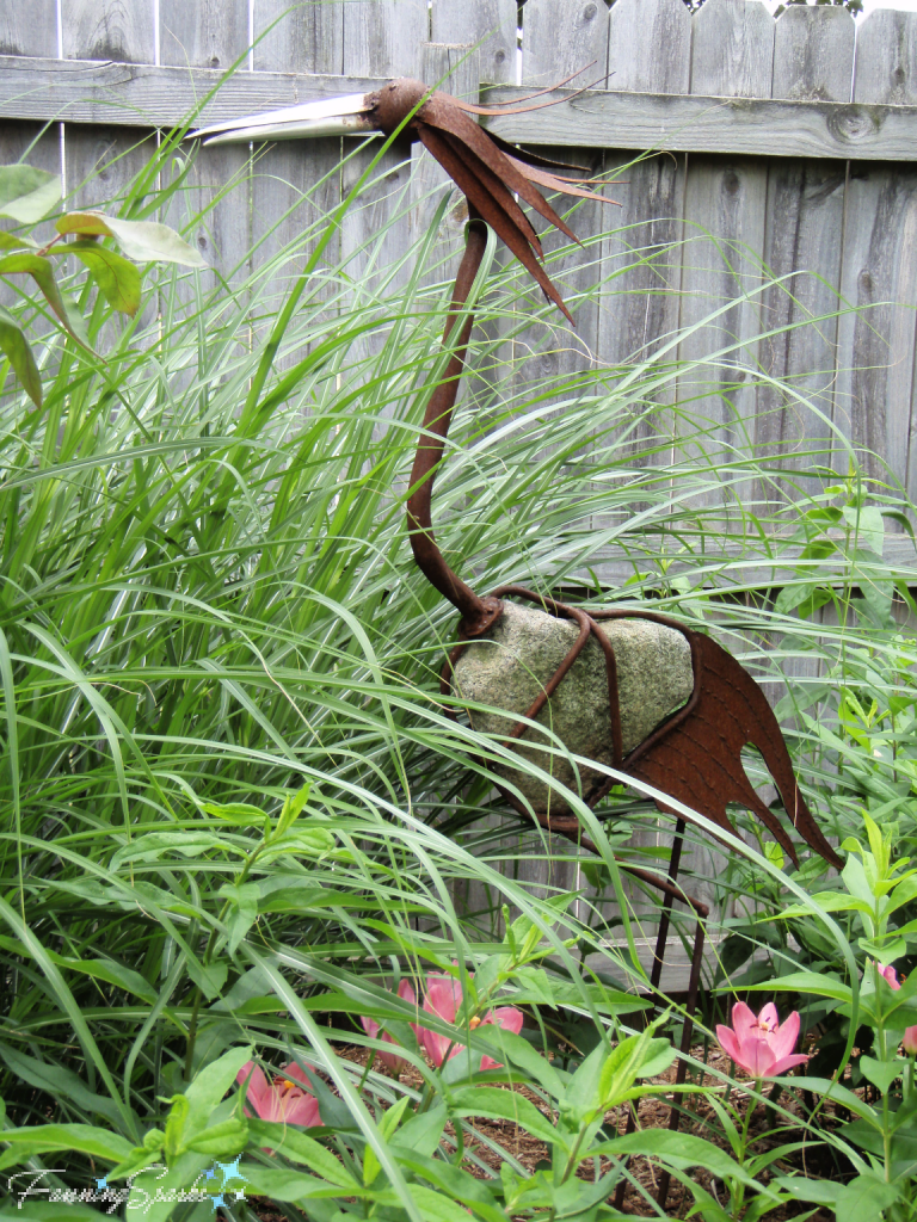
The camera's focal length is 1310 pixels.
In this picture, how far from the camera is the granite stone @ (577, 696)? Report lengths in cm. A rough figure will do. Roughly 156 centimeters.
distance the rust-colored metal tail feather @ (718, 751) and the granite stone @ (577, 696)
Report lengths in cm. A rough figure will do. Roughly 20 centimeters.
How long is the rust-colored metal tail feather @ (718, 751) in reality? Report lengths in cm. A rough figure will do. About 34 centimeters, I think.
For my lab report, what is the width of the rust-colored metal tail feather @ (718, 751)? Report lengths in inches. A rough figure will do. roughly 6 inches
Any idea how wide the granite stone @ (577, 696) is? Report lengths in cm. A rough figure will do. 28 centimeters wide.
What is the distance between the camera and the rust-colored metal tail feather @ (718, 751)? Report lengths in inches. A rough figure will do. 63 inches from the camera.
